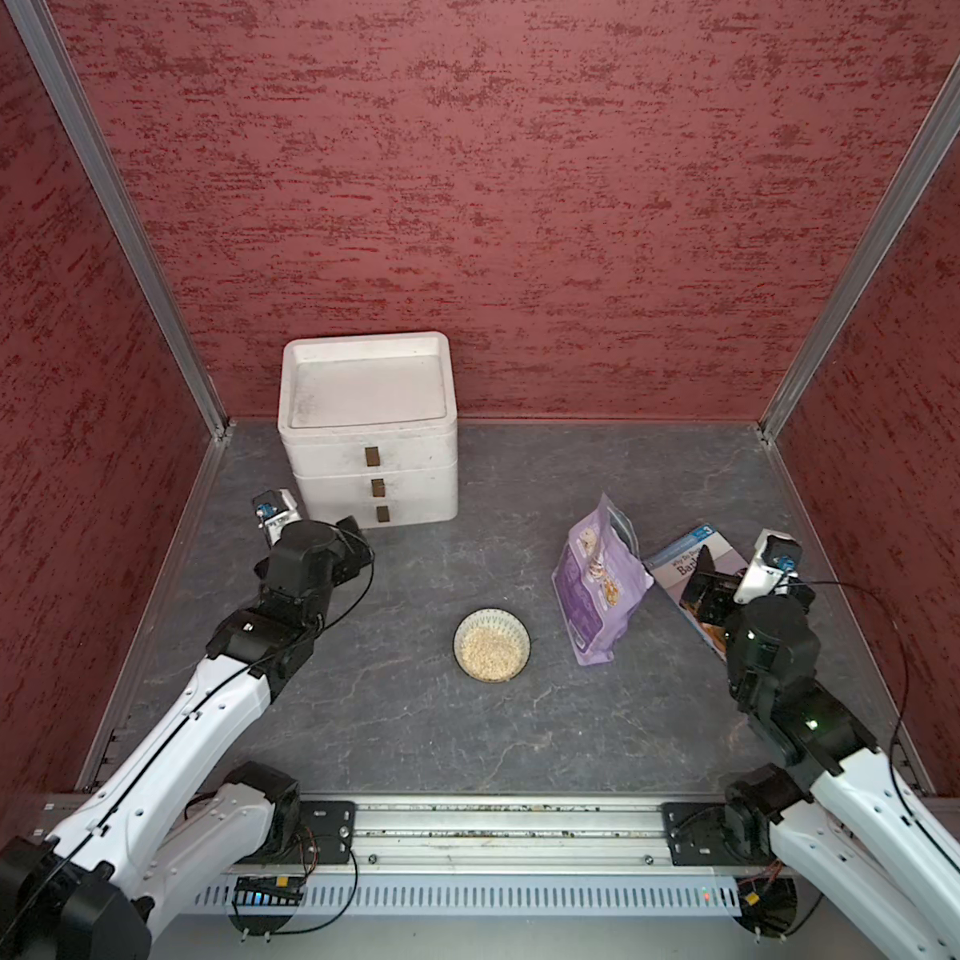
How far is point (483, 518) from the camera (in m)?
1.078
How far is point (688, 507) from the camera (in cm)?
109.9
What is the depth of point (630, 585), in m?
0.769
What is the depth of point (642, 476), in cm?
114.8
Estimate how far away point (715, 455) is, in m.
1.184
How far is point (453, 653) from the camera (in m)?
0.852
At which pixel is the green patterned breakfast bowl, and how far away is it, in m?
(492, 644), 0.867 m
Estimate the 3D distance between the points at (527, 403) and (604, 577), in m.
0.514
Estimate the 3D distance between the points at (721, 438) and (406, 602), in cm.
74.3
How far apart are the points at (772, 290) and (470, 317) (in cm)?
53.6
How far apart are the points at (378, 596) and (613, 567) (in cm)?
39.8
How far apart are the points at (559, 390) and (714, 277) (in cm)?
35.1
